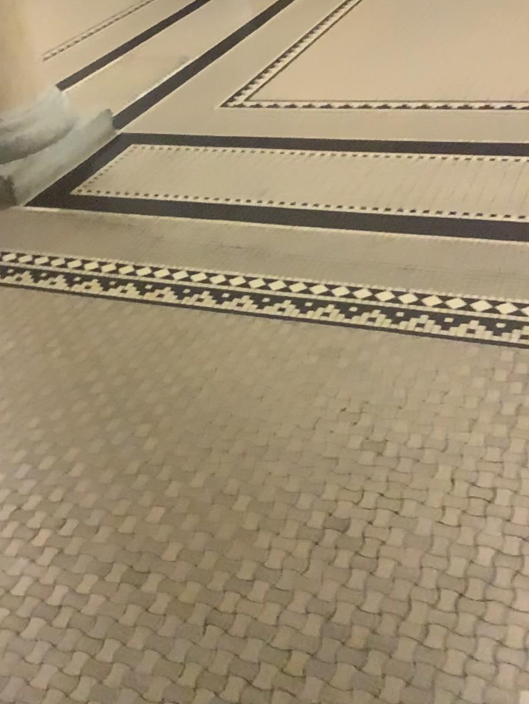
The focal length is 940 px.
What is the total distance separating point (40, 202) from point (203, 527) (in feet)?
5.99

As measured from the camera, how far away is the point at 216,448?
2041 mm

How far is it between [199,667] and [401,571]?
39 cm

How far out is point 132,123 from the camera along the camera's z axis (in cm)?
381

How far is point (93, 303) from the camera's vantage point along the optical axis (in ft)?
8.70

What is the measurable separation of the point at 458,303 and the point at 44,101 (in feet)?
6.38

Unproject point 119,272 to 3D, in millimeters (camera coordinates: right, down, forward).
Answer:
(-431, -237, 2775)

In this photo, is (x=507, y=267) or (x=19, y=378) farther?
(x=507, y=267)

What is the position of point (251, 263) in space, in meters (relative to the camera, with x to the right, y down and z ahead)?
(-0.04, -0.26, 2.74)

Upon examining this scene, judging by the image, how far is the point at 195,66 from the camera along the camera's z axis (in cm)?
440

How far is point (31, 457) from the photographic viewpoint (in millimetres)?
2082

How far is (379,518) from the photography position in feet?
5.96

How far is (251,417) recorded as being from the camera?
2.12 meters

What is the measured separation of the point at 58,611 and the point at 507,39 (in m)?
3.48

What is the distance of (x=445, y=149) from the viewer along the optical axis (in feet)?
10.7

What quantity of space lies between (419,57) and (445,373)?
242 centimetres

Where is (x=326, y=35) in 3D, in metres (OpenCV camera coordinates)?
(0.31, -1.59, 4.62)

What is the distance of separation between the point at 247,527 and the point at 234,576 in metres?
0.12

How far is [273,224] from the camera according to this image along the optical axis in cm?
294
